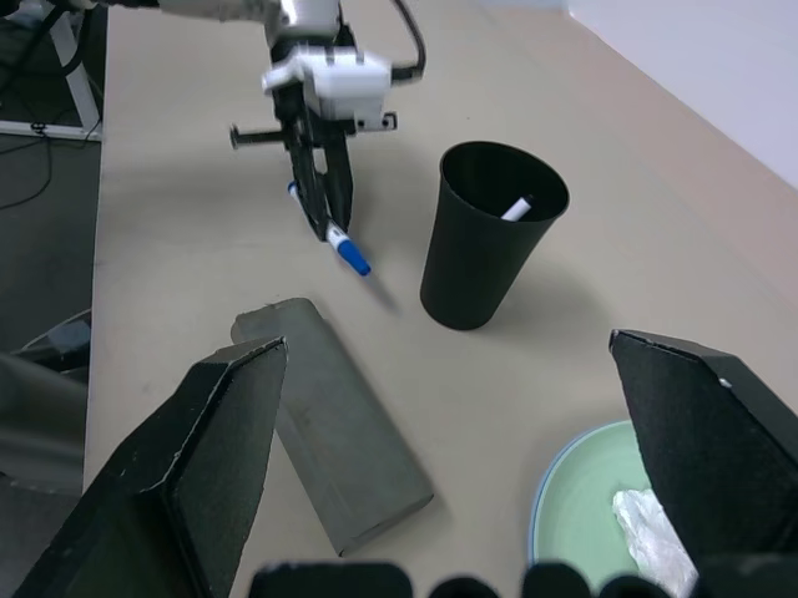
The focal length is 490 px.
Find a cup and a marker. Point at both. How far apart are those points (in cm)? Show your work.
Cup: pixel (485, 238), depth ≈ 29.5 cm
Marker: pixel (518, 207), depth ≈ 31.0 cm
Offset in the image plane ≈ 3.2 cm
Depth offset = 31.0 - 29.5 = 1.5 cm
Straight-line distance = √(offset in the image plane² + depth offset²) = √(3.2² + 1.5²) = 3.5 cm
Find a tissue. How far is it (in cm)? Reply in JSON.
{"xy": [648, 530], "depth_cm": 27.1}
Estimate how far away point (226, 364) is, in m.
0.079
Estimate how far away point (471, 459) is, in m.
0.291
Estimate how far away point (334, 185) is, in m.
0.372
